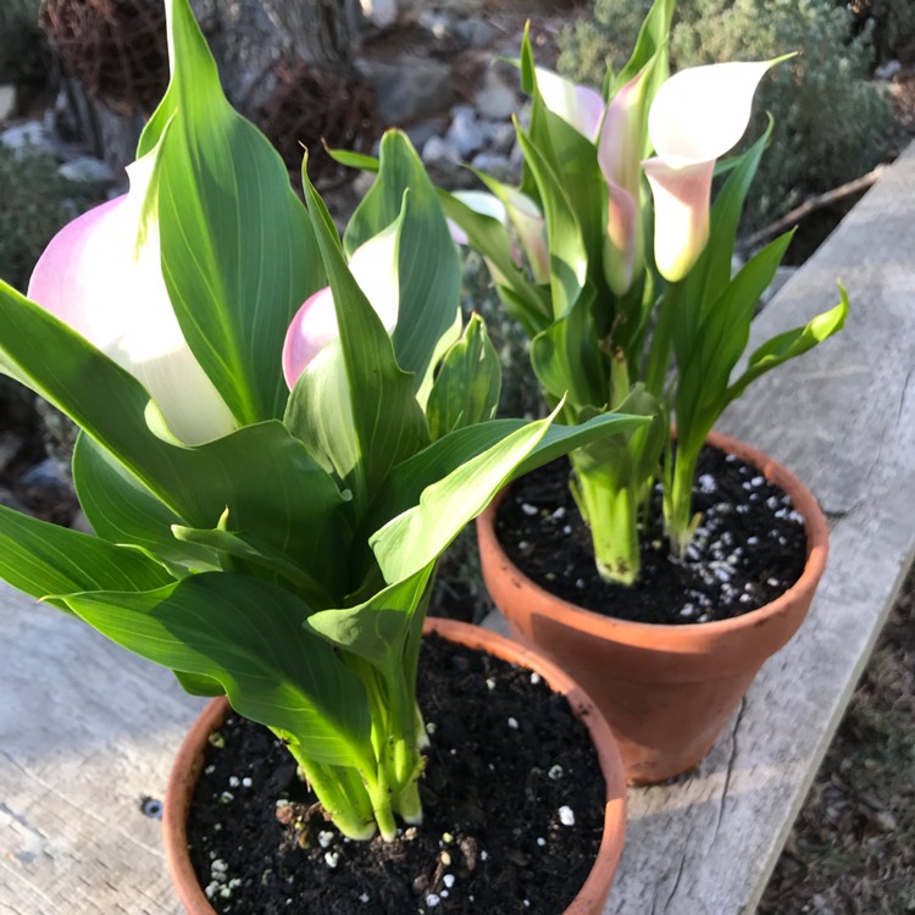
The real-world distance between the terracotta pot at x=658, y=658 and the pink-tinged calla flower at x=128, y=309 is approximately 13.2 inches.
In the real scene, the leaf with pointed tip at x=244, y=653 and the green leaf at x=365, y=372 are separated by 4.0 inches, point to point.
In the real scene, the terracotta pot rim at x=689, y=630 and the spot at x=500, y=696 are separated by 3.8 inches, point to point.
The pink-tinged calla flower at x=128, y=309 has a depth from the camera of 17.4 inches.
